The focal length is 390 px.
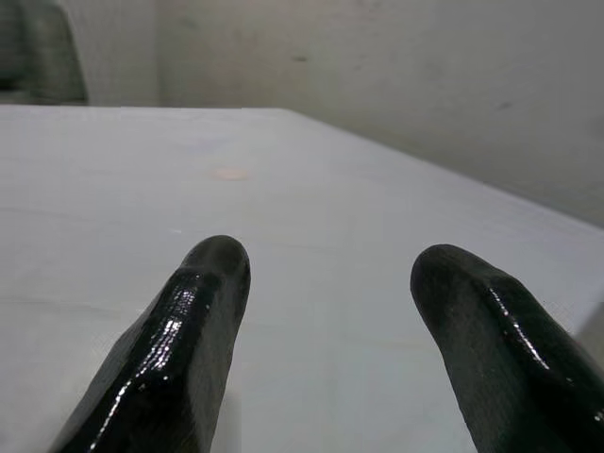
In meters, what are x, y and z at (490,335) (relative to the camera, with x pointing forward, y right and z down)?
(0.068, 0.033, 0.019)

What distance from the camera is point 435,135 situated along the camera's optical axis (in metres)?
0.880

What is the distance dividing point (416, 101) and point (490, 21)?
215 mm

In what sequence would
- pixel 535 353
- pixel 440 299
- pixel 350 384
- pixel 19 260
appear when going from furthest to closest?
pixel 19 260 → pixel 350 384 → pixel 440 299 → pixel 535 353

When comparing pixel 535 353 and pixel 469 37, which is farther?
pixel 469 37

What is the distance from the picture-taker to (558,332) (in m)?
0.063

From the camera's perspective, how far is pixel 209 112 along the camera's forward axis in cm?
85.2

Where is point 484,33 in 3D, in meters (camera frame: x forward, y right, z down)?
(0.820, 0.386, -0.415)

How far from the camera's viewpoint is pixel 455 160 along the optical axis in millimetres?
872

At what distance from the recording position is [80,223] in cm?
33.8

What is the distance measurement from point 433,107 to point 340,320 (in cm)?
73.5

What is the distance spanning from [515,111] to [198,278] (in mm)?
936

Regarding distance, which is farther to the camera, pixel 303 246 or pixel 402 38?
pixel 402 38

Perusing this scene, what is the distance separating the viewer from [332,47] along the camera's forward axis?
1.002 metres

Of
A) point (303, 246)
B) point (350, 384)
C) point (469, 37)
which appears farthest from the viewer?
point (469, 37)

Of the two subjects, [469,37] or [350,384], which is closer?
[350,384]

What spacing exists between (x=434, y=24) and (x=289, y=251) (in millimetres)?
740

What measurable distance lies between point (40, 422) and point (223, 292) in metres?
0.168

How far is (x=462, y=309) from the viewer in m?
0.079

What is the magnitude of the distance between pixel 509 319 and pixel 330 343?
197mm

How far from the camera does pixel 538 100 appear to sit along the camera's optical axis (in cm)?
83.1

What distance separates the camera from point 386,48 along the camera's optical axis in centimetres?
90.3

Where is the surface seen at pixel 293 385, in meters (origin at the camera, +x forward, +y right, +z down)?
(0.219, -0.007, 0.091)
